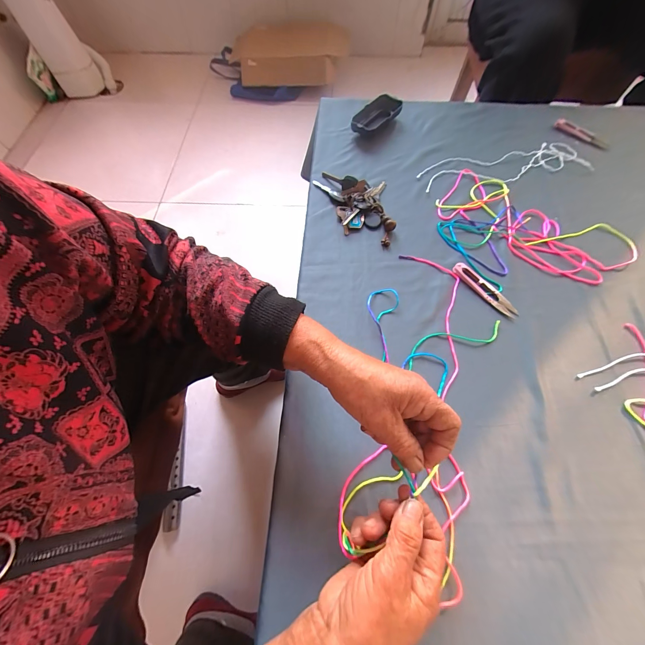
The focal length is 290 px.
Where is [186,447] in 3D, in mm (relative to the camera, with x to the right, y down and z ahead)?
(-344, 316, 728)

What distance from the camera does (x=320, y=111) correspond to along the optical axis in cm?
60.5

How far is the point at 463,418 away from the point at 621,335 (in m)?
0.248

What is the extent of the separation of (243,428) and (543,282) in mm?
700

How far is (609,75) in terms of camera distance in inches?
31.70

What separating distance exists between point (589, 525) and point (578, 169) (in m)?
0.571

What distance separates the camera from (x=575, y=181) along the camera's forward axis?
505mm

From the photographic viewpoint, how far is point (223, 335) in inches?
10.68

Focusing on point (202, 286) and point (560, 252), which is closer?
point (202, 286)

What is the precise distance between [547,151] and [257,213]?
0.892 meters

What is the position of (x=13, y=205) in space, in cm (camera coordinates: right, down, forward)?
(-17.9, -6.8, 16.6)

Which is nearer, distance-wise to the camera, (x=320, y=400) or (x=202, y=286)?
(x=202, y=286)

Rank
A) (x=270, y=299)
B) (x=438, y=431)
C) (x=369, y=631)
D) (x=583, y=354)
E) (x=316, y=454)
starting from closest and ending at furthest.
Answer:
(x=369, y=631) → (x=438, y=431) → (x=270, y=299) → (x=316, y=454) → (x=583, y=354)

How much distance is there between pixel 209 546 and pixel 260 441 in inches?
9.65

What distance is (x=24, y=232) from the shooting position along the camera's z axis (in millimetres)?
175

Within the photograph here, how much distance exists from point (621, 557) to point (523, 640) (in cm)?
12.8

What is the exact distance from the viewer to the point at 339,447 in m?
0.323

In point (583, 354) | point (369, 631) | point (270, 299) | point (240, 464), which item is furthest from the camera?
point (240, 464)

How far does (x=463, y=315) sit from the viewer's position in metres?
0.388

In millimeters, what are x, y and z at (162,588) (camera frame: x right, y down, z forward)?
(-345, 572, 618)

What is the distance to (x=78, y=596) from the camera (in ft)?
0.587

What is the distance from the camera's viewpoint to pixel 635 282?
0.408 meters

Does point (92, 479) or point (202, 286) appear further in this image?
point (202, 286)
